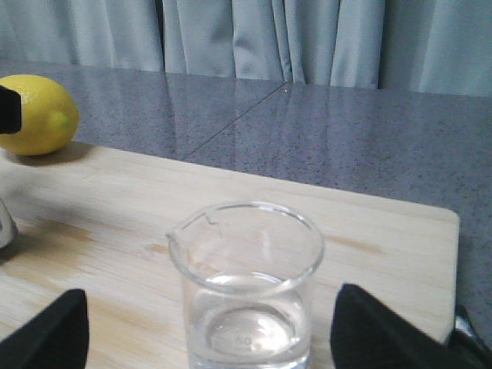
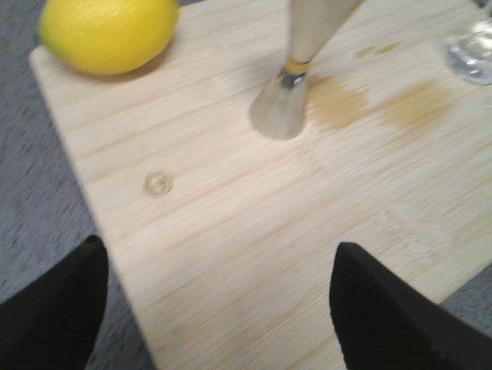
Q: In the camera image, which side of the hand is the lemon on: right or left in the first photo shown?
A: Left
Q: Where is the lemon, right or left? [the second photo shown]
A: Left
